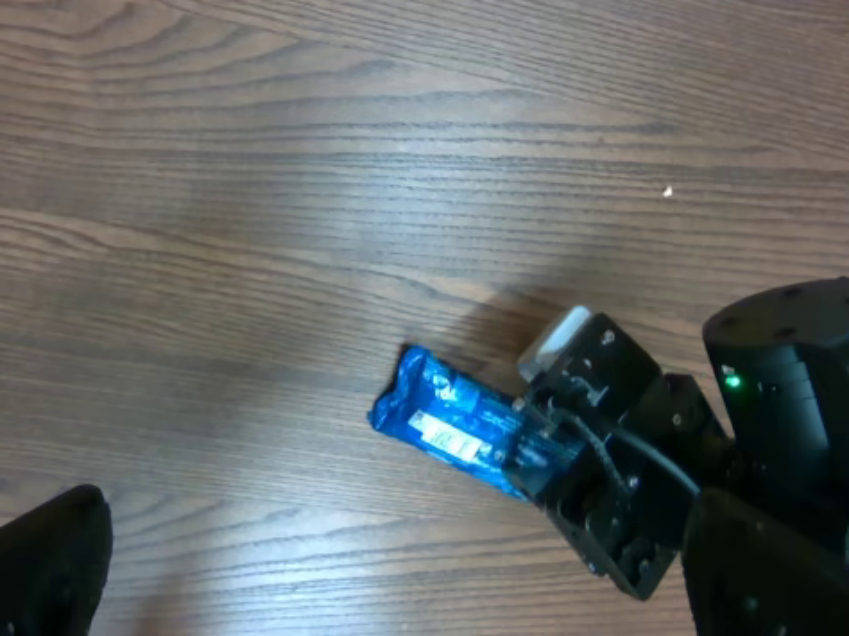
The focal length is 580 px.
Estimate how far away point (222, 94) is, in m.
0.330
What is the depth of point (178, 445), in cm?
35.9
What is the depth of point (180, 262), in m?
0.341
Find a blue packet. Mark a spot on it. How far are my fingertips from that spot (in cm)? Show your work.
Where the fingertips would meet: pixel (384, 520), depth: about 9.5 cm
Blue packet: pixel (441, 411), depth: about 36.0 cm
Forward = object depth - fingertip depth = 36.0 - 9.5 = 26.5 cm
Right of the fingertips: about 3.2 cm
Down from the fingertips: about 2.6 cm
Straight-line distance = sqrt(forward^2 + right^2 + down^2) = sqrt(26.5^2 + 3.2^2 + 2.6^2) = 26.8 cm
